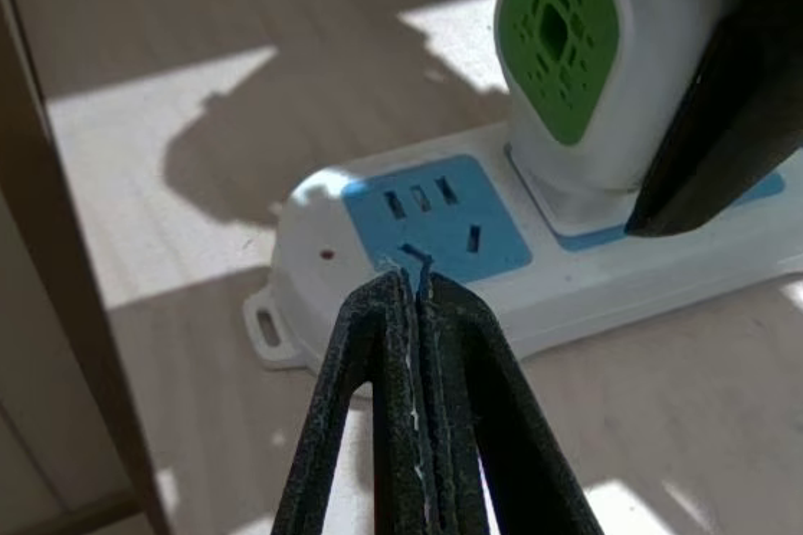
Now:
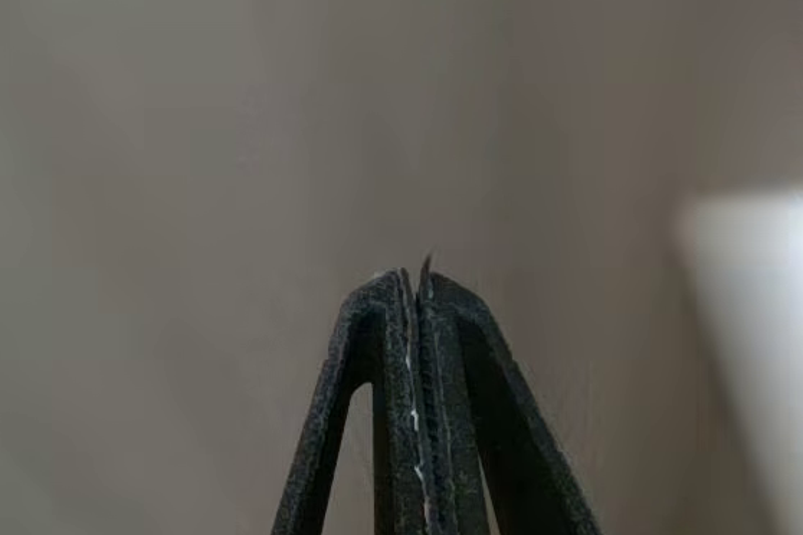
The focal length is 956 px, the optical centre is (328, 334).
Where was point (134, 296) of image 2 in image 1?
out of view
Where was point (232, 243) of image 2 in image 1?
out of view
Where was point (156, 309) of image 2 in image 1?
out of view
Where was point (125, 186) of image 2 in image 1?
out of view
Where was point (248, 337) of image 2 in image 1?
out of view
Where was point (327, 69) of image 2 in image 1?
out of view
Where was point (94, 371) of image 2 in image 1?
out of view
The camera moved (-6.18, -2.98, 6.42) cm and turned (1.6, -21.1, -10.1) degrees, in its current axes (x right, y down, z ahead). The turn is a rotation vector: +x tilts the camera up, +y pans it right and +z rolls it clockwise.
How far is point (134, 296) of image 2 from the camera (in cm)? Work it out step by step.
Match in image 1: out of view, so can't triangulate
Depth by eye ≈ 52.5 cm
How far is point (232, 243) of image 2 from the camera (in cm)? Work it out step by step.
Match in image 1: out of view, so can't triangulate
Depth by eye ≈ 49.8 cm
